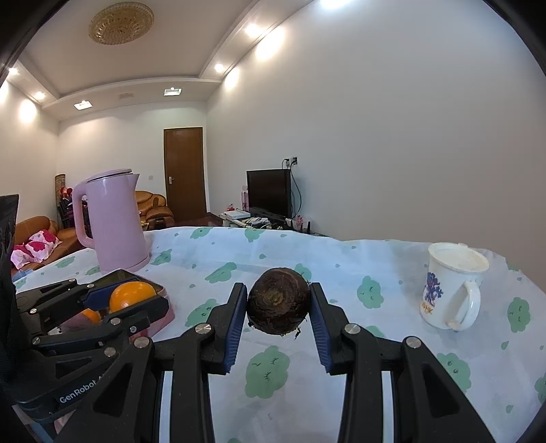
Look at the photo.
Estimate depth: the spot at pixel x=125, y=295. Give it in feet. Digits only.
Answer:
0.4
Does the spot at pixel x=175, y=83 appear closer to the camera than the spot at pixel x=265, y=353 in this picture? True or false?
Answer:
false
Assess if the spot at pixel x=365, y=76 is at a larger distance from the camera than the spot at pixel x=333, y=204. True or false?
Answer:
false
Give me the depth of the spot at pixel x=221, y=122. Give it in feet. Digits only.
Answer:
10.4
